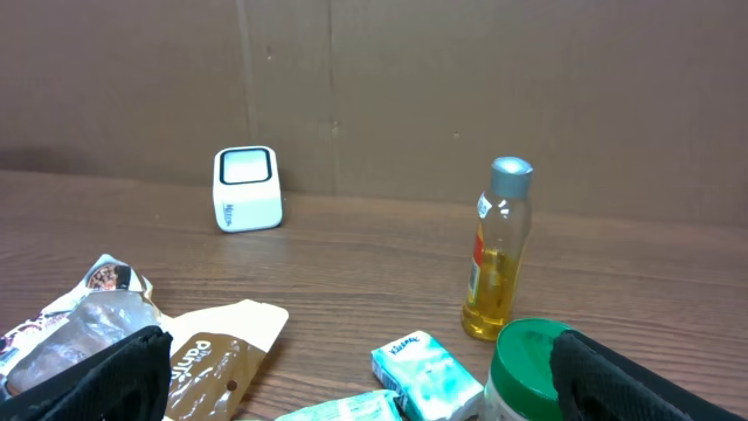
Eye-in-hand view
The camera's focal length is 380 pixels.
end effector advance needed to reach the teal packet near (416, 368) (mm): 136
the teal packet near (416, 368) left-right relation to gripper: right
